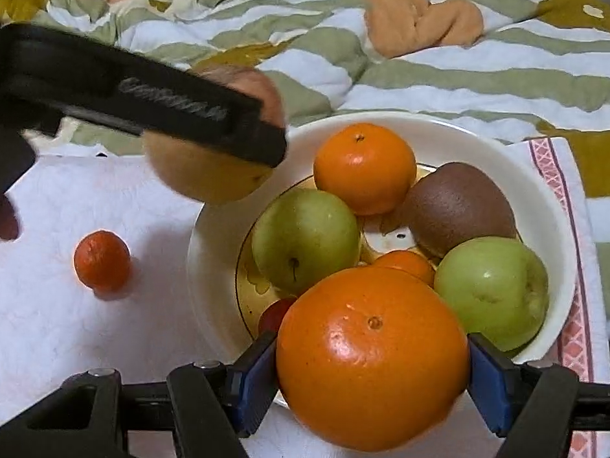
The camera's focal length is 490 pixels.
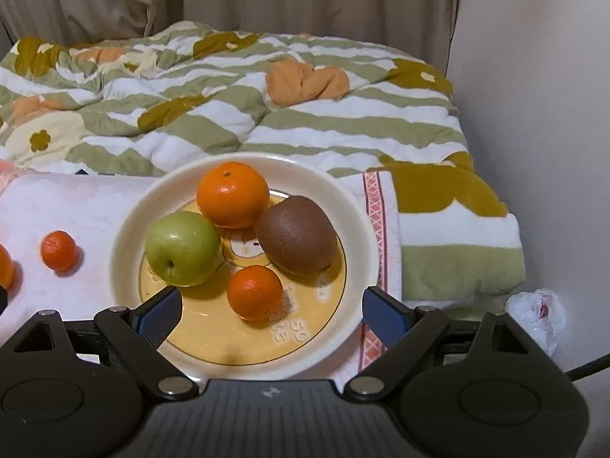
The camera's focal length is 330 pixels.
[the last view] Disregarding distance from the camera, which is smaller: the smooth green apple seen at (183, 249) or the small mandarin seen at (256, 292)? The small mandarin
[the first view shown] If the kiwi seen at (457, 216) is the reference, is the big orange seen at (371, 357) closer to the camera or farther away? Closer
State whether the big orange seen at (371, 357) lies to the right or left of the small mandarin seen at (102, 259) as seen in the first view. Right
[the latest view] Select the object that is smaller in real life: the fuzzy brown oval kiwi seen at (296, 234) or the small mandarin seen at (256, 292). The small mandarin
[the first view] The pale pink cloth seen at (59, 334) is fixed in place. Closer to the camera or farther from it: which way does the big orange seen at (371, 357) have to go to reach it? Farther
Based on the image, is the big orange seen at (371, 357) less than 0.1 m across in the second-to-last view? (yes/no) Yes
